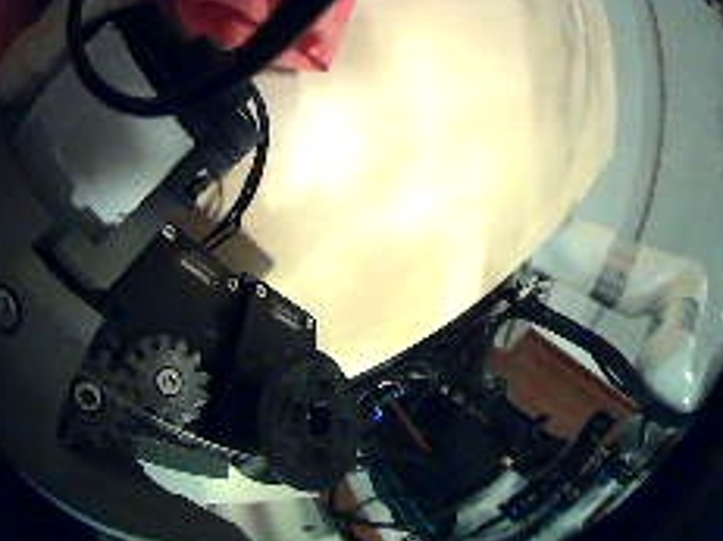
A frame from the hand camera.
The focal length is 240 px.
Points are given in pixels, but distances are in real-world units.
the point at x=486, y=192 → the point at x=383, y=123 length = 10 centimeters
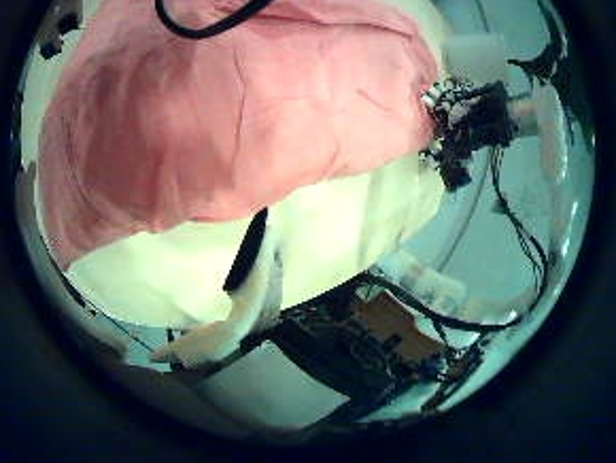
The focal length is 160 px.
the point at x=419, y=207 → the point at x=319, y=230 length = 39 centimeters
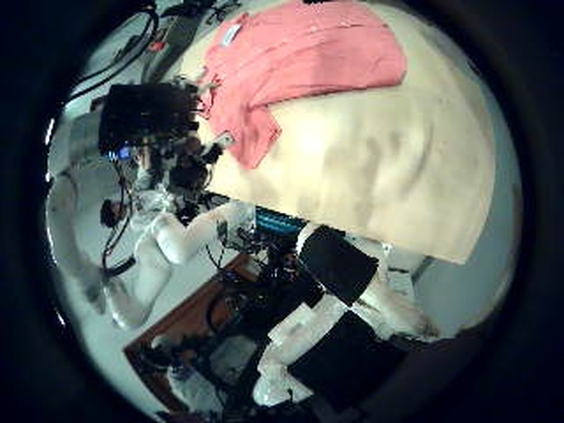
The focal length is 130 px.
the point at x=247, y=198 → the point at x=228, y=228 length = 12 centimeters
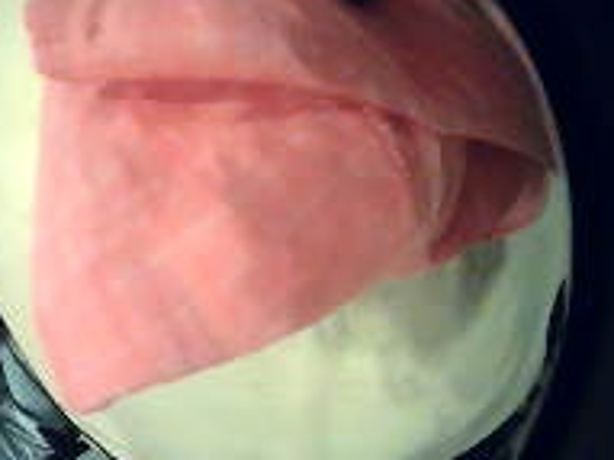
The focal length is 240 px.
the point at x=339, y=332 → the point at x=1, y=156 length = 28 centimeters
